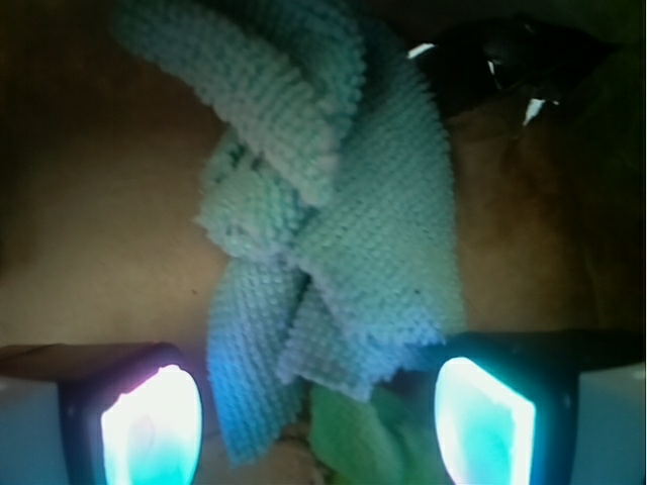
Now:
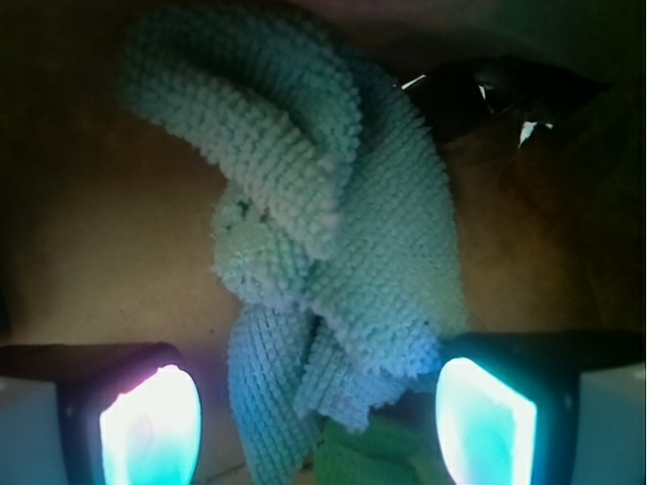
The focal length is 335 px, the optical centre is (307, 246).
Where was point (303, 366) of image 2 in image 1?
[288, 330]
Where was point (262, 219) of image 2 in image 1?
[254, 167]
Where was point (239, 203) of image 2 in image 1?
[230, 153]
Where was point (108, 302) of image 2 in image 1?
[89, 254]
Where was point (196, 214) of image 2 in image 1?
[187, 169]
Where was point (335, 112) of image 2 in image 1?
[337, 59]
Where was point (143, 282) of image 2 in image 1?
[126, 235]
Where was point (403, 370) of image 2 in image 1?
[390, 337]
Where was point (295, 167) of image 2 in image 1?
[293, 106]
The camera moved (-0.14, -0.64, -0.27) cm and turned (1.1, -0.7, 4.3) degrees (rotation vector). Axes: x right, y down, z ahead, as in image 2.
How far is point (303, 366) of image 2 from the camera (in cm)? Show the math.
In image 1: (288, 330)
Lens distortion: small
Without the rotation = (288, 330) rotated by (-1.1, 0.7, -4.3) degrees = (299, 338)
Shift in y = 338 - 366 = -28 px
Pixels from centre = 338 - 246 = 92 px
Depth = (focal length · move down - pixels from centre · move ahead) / shift = (335 · (-0.64) - 92 · (-0.27)) / (-28) = (-214.4 - (-24.84)) / (-28) = -189.56 / (-28) = 6.8 cm
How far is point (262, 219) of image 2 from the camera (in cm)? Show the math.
In image 1: (254, 167)
Lens distortion: small
Without the rotation = (254, 167) rotated by (-1.1, 0.7, -4.3) degrees = (253, 178)
Shift in y = 178 - 219 = -41 px
Pixels from centre = 178 - 246 = -68 px
Depth = (focal length · move down - pixels from centre · move ahead) / shift = (335 · (-0.64) - (-68) · (-0.27)) / (-41) = (-214.4 - 18.36) / (-41) = -232.76 / (-41) = 5.7 cm
